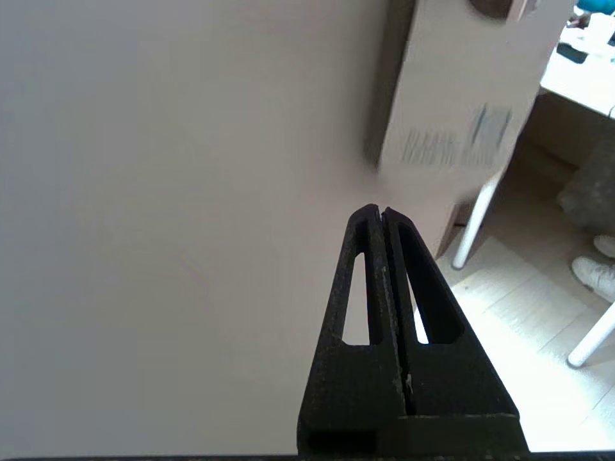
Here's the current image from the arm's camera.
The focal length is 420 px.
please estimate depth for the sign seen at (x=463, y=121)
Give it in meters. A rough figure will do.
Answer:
0.26 meters
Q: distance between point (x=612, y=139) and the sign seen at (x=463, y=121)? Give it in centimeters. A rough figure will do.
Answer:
158 centimeters
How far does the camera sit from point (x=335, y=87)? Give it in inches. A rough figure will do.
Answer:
10 inches
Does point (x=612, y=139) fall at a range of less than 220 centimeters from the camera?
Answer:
yes
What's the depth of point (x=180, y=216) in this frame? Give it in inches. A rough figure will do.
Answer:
12 inches
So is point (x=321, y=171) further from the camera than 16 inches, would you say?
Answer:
no
